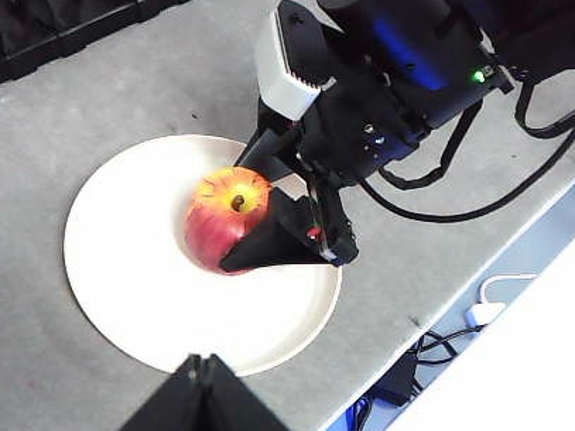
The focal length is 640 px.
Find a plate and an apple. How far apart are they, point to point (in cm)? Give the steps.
Plate: pixel (158, 307), depth ≈ 45.1 cm
Apple: pixel (228, 205), depth ≈ 43.7 cm
Offset across the image ≈ 8.6 cm
Depth offset = 45.1 - 43.7 = 1.4 cm
Distance = √(offset across the image² + depth offset²) = √(8.6² + 1.4²) = 8.7 cm
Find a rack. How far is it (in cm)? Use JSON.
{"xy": [24, 12], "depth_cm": 50.8}
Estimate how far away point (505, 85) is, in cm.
34.1
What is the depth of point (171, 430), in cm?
9.6
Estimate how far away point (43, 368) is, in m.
0.427
